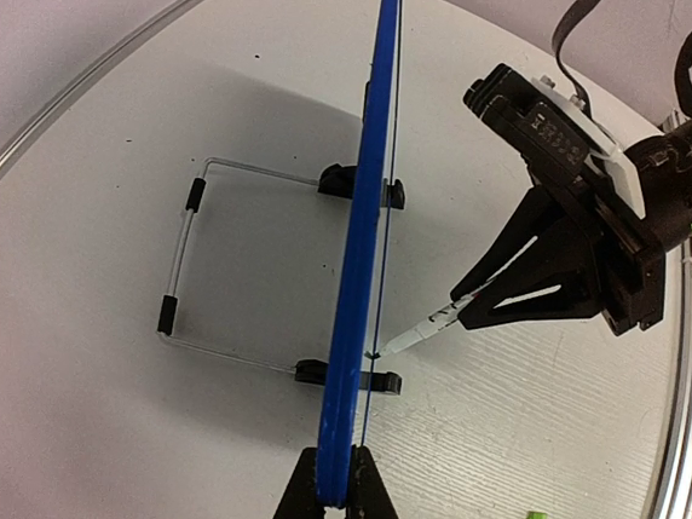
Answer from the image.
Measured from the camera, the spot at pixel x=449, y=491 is 26.1 cm away.
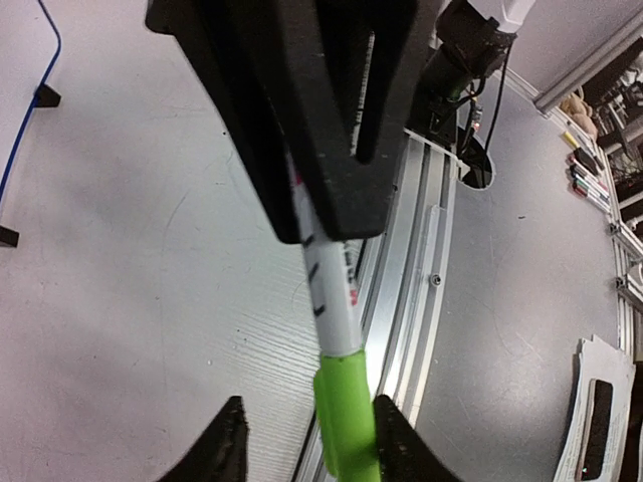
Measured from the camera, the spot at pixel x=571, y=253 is 43.6 cm away.
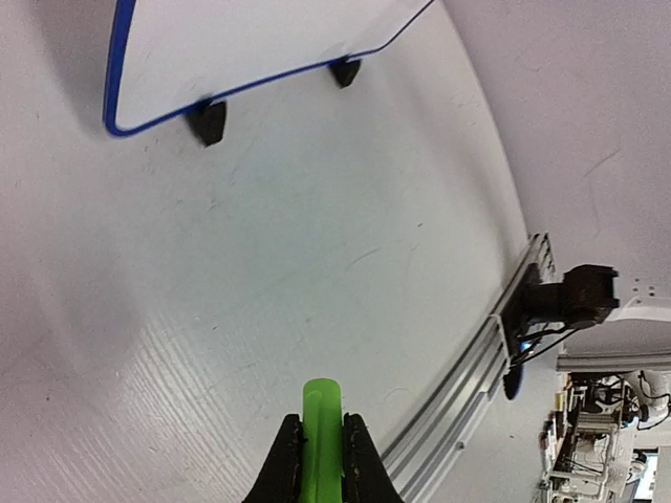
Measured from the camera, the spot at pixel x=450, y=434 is 33.3 cm away.
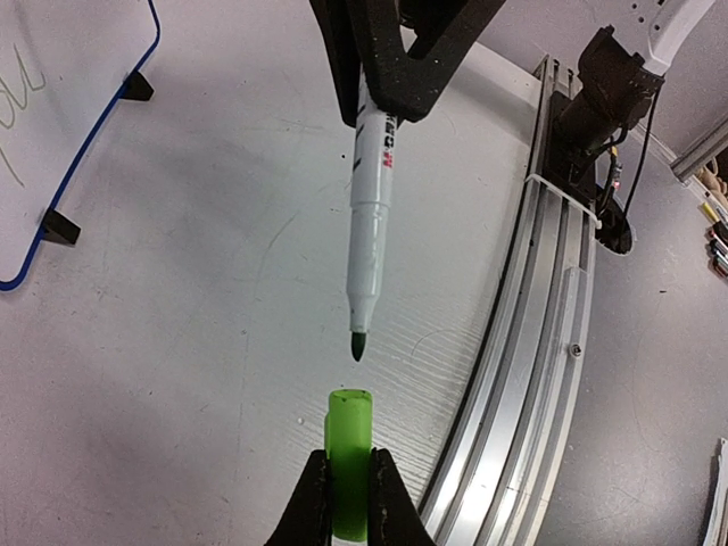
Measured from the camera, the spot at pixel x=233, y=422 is 21.2 cm away.
